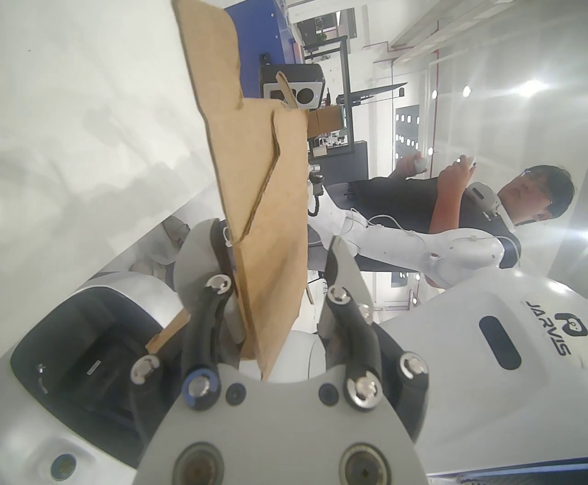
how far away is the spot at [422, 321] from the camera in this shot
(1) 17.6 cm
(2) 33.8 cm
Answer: (2) 33.8 cm
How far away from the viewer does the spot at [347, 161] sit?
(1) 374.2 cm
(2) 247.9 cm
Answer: (2) 247.9 cm
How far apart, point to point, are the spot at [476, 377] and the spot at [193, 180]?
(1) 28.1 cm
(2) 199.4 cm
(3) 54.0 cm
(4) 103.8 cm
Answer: (3) 54.0 cm
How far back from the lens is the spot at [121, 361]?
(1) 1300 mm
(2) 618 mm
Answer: (2) 618 mm
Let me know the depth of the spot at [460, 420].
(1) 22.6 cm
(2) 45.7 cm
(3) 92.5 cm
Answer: (1) 22.6 cm
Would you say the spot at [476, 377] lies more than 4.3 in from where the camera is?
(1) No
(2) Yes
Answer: (2) Yes
